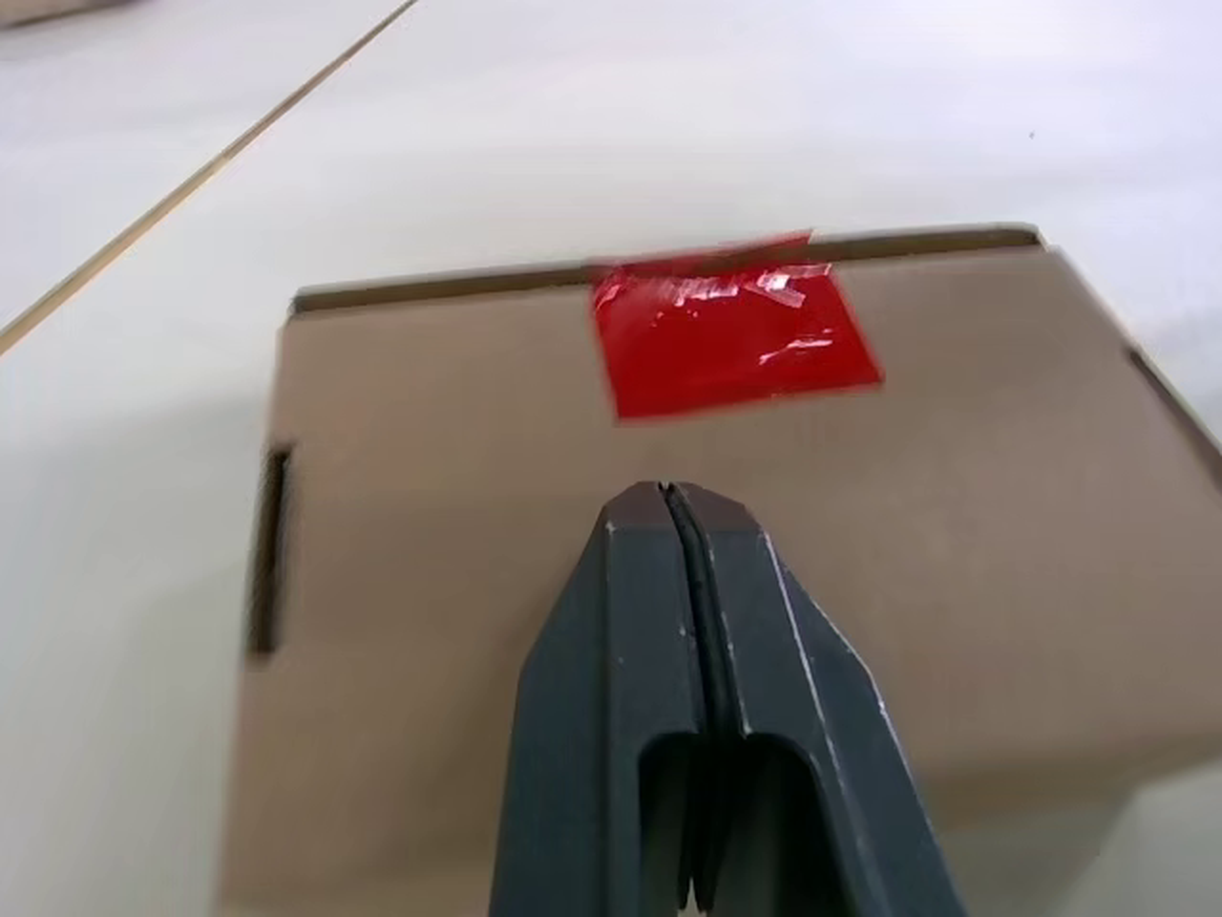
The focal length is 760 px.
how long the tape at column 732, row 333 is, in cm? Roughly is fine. 4 centimeters.
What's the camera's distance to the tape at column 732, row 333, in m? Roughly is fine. I'd say 0.12 meters.
